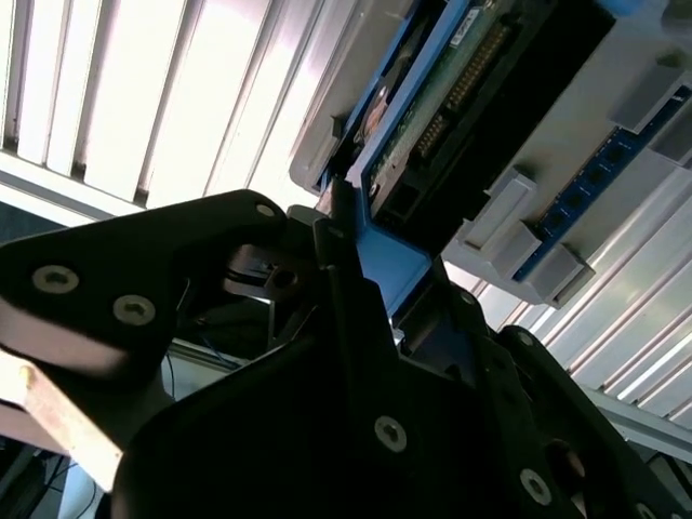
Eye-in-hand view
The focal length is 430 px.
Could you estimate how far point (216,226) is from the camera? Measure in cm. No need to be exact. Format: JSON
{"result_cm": 9}
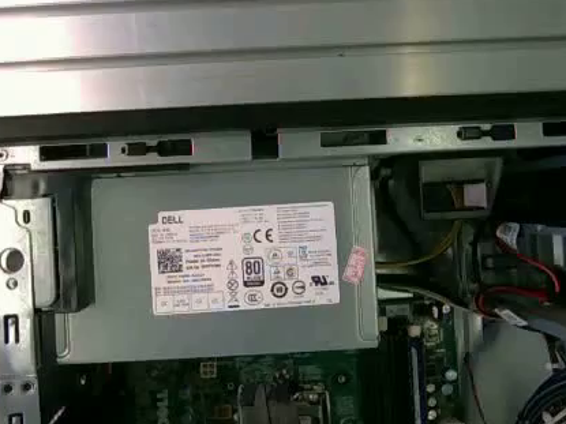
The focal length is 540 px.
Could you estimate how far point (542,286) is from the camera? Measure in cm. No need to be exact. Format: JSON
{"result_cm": 33}
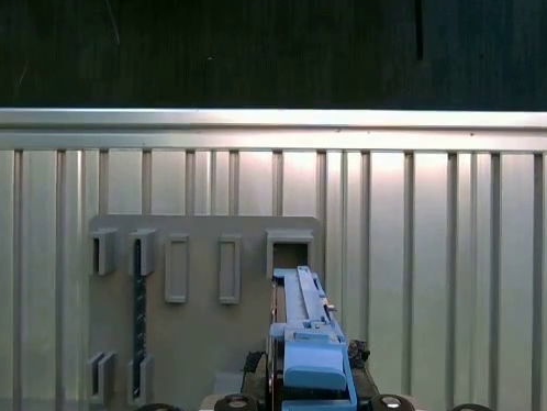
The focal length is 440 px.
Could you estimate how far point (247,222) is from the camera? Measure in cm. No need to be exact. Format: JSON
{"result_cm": 39}
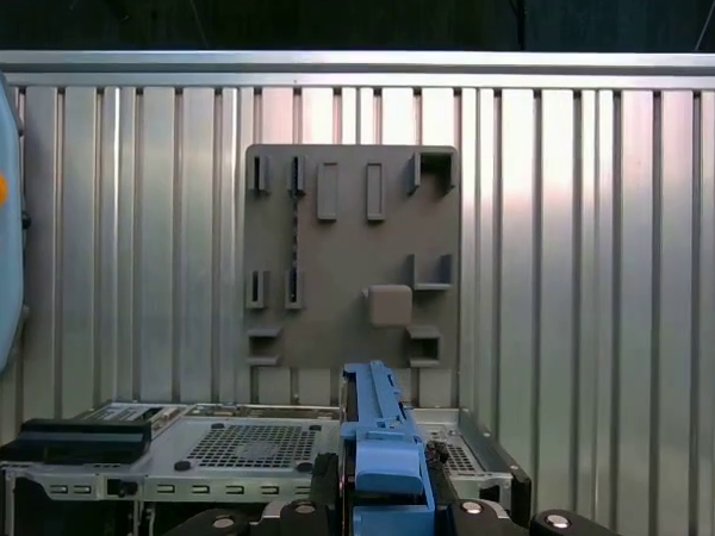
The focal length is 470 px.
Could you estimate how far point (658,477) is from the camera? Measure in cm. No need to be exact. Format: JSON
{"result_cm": 47}
